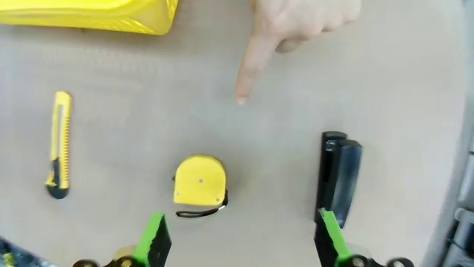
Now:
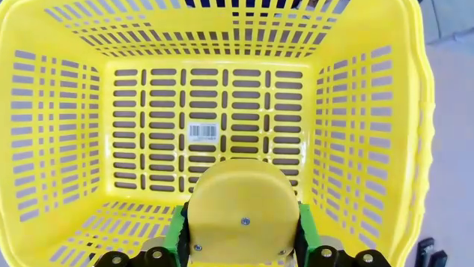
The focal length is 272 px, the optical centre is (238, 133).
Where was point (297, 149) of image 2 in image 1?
out of view
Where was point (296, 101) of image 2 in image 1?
out of view
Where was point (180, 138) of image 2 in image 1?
out of view
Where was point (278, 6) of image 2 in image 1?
out of view
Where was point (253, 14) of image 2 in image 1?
out of view
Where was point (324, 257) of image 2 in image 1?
on the gripper
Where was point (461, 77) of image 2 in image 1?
out of view
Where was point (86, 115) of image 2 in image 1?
out of view
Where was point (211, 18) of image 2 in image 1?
out of view
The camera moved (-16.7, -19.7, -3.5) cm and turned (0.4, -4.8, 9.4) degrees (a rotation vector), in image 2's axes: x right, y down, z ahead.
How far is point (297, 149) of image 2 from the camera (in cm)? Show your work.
Same point in image 1: out of view, so can't triangulate
Depth ≈ 34.3 cm
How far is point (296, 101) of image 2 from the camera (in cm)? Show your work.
Same point in image 1: out of view, so can't triangulate
Depth ≈ 33.7 cm
